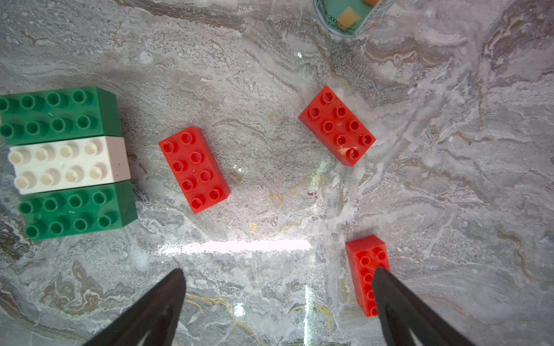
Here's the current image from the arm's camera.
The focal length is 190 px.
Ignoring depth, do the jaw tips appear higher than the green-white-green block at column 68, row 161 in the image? no
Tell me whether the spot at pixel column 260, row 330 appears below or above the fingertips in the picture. below
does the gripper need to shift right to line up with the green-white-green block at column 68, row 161 no
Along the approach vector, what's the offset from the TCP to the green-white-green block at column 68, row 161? 61 millimetres
